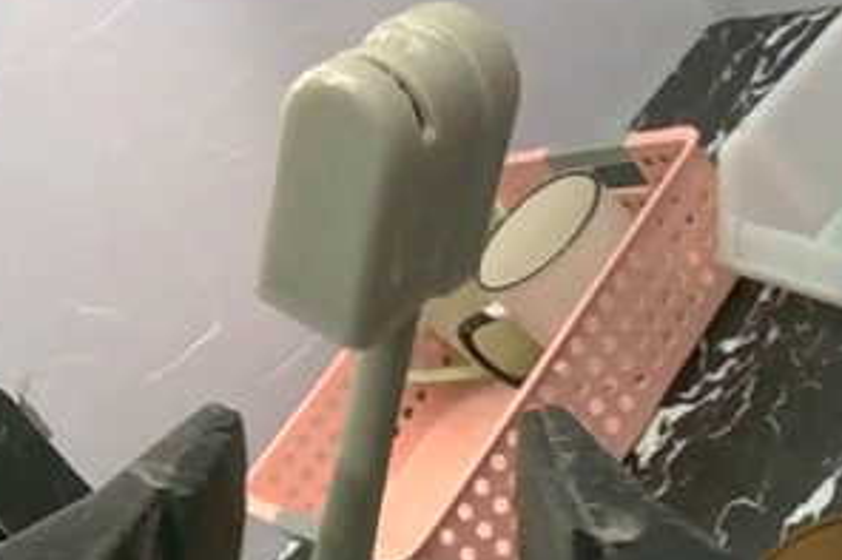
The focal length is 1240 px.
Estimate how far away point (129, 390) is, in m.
0.799
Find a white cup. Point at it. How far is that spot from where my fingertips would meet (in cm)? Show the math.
Where the fingertips would meet: pixel (372, 435), depth ≈ 14.9 cm
White cup: pixel (556, 234), depth ≈ 67.5 cm
Ahead = object depth - fingertip depth = 67.5 - 14.9 = 52.6 cm
Right of the fingertips ≈ 7.2 cm
Down from the fingertips ≈ -4.7 cm
Straight-line distance = √(ahead² + right² + down²) = √(52.6² + 7.2² + (-4.7)²) = 53.3 cm
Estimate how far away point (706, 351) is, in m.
0.677
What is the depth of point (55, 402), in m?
0.778
